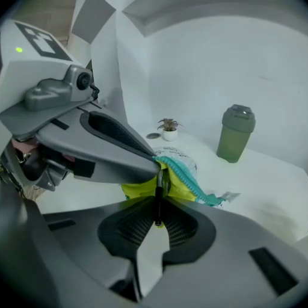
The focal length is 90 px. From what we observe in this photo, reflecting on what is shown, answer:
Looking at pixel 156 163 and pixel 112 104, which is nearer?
pixel 156 163

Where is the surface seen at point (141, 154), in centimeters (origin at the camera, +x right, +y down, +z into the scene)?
(-1.2, 0.1, 8.2)

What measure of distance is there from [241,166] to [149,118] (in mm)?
540

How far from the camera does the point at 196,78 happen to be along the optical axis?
0.312 m

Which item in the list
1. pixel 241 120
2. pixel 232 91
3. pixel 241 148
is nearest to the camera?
pixel 241 120

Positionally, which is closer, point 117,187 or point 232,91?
point 117,187

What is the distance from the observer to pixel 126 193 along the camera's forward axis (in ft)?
0.369

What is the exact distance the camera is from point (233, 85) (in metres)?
0.228

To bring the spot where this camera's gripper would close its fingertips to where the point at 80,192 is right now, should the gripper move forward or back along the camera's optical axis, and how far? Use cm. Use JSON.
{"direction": "forward", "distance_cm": 7.8}

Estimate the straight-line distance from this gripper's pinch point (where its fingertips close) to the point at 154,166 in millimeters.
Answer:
45

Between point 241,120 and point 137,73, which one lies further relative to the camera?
point 137,73

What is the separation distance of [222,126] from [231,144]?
0.055 meters

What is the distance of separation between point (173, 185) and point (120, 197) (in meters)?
0.129

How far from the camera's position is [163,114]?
524 millimetres

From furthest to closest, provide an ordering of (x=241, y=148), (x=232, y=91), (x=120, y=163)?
(x=232, y=91) > (x=241, y=148) > (x=120, y=163)

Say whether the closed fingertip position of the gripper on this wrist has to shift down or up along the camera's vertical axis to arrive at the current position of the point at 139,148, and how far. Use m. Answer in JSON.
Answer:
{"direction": "up", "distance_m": 0.057}

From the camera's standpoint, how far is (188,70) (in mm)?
309

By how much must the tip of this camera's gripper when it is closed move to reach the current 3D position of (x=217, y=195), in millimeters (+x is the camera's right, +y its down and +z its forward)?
(122, 34, 39)

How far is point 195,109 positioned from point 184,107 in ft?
0.203

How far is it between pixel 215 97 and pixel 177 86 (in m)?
0.194

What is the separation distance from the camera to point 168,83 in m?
0.407

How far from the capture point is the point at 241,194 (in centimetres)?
13.2

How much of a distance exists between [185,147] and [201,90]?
28.5 centimetres

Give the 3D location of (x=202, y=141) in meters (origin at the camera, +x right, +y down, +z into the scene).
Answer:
(0.187, -0.048, 0.325)

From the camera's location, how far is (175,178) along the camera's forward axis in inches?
3.74

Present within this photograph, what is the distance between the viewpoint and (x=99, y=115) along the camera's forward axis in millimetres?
81

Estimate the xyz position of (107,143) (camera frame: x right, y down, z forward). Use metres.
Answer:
(-0.035, -0.008, 0.065)
